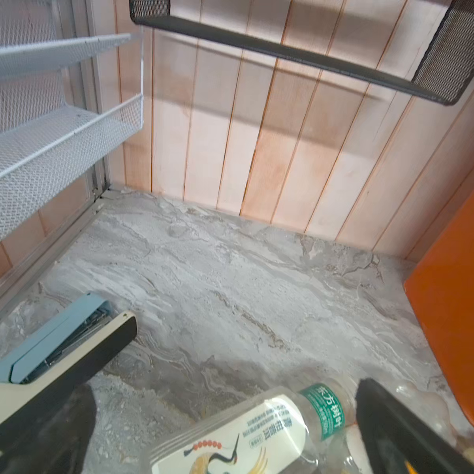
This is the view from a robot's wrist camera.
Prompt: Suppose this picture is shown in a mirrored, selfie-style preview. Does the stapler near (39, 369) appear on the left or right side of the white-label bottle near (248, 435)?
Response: Right.

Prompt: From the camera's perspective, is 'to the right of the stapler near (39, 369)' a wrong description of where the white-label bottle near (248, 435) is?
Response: No.

